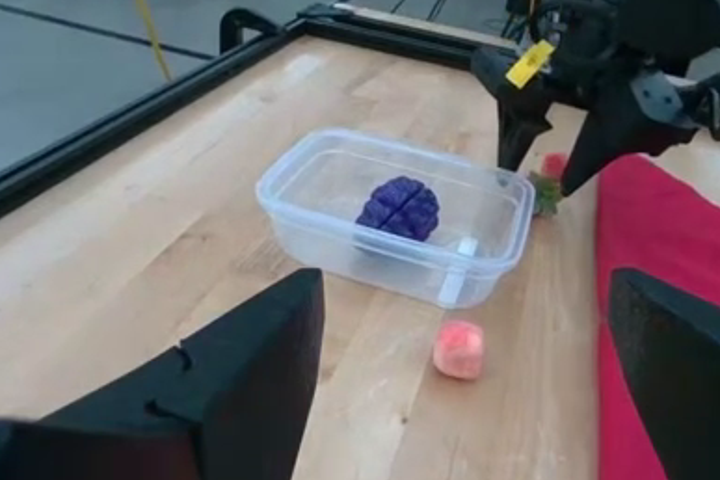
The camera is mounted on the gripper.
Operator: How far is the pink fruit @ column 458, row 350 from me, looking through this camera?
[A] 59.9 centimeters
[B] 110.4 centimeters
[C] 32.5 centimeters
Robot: [C] 32.5 centimeters
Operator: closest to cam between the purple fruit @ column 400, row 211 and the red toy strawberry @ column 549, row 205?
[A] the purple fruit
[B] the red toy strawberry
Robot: [A] the purple fruit
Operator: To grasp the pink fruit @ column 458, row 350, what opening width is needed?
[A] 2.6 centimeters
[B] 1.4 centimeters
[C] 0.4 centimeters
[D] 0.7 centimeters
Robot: [A] 2.6 centimeters
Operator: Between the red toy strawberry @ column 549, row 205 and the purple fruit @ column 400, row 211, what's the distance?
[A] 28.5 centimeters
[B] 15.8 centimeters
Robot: [B] 15.8 centimeters
